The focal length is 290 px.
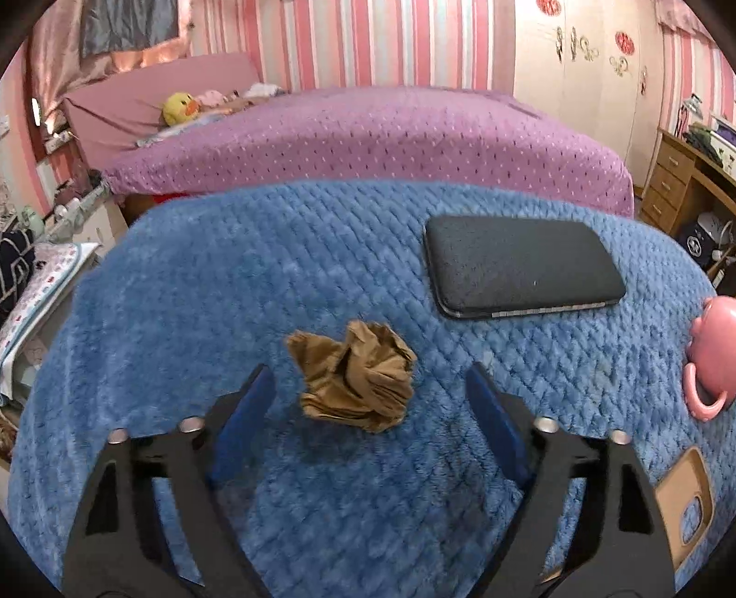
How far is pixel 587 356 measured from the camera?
0.431ft

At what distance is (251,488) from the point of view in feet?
0.321

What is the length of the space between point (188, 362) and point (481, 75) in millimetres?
2856

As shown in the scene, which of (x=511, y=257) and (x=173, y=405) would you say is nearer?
(x=173, y=405)

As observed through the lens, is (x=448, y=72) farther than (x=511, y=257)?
Yes

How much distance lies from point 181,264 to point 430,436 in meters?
0.214

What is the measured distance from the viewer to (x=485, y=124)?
0.652 metres

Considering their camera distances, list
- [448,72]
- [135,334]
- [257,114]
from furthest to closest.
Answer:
[448,72], [257,114], [135,334]

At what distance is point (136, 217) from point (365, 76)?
220.3 cm

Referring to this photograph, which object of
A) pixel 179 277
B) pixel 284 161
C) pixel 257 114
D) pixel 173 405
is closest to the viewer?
pixel 173 405

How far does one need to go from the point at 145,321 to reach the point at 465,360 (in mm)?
210

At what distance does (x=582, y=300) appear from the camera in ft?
0.488

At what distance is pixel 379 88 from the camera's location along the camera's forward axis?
1511 millimetres

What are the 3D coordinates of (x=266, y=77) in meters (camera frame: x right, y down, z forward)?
(-0.987, -2.147, 2.025)

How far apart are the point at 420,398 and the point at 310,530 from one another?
8.0cm

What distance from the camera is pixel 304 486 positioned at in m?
0.100

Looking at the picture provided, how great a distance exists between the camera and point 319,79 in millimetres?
2050

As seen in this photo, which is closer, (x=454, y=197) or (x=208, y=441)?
(x=208, y=441)

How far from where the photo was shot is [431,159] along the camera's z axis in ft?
2.265

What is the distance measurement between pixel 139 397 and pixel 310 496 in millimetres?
115

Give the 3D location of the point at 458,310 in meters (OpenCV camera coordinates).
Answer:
(0.050, 0.006, 0.152)

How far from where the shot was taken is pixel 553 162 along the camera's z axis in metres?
0.616

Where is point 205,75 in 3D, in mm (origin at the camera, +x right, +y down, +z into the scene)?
(-1200, -1630, 1350)
